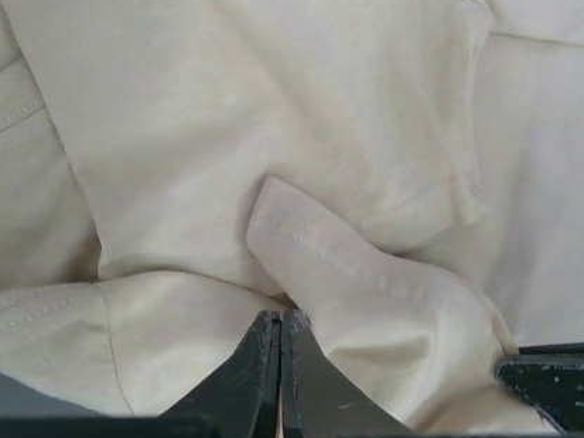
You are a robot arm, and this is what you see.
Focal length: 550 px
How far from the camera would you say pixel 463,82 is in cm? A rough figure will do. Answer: 25
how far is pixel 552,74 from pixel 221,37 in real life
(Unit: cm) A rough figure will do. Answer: 17
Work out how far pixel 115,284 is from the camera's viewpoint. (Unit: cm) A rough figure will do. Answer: 19
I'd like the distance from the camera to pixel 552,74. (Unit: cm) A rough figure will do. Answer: 28
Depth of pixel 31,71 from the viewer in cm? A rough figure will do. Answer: 19
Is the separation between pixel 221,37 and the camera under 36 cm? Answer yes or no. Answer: yes
